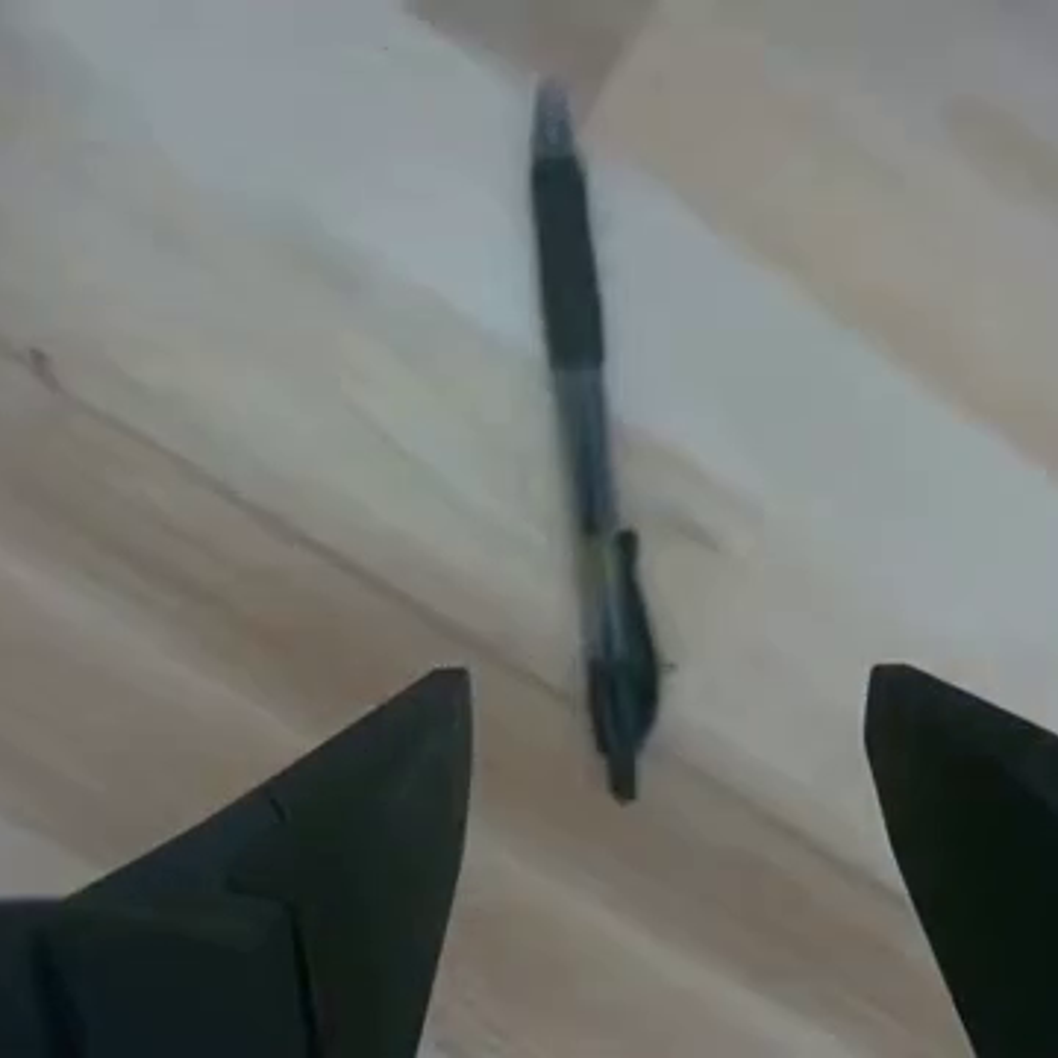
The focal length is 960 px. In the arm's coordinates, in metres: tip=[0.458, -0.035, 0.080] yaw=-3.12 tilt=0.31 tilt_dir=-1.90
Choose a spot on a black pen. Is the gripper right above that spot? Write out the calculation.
Black pen: at (583, 386)
Spot straight below the gripper: (581, 592)
Error right in the picture ≈ 0.001 m
Error up in the picture ≈ 0.043 m
Picture right, in the arm's axes = (cos(yaw), sin(yaw)) = (cos(-3.12), sin(-3.12)) = (-1.000, -0.022)
Picture up, in the arm's axes = (-sin(yaw), cos(yaw)) = (0.022, -1.000)
Move = error right * picture right + error up * picture up = 0.001 * (-1.000, -0.022) + 0.043 * (0.022, -1.000) = (0.000, -0.043) m
Target = tip + move = (0.458, -0.035) + (0.000, -0.043) = (0.458, -0.078) m
Distance to move = sqrt(0.000^2 + (-0.043)^2) = 0.043 m
Lined up (within 0.02 m)? 0.043 >= 0.02, so no
